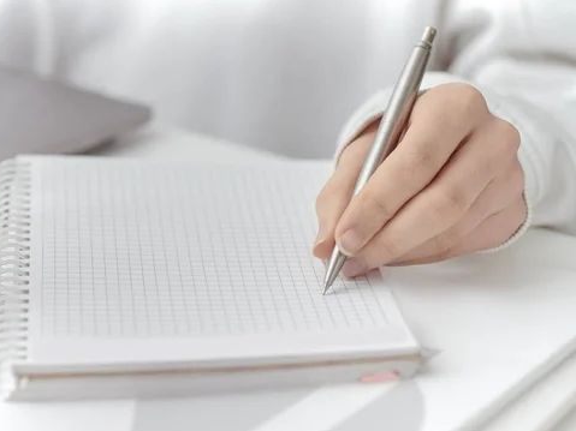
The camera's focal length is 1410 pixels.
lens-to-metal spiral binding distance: 577 mm
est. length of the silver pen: 126 mm
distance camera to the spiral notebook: 585 mm
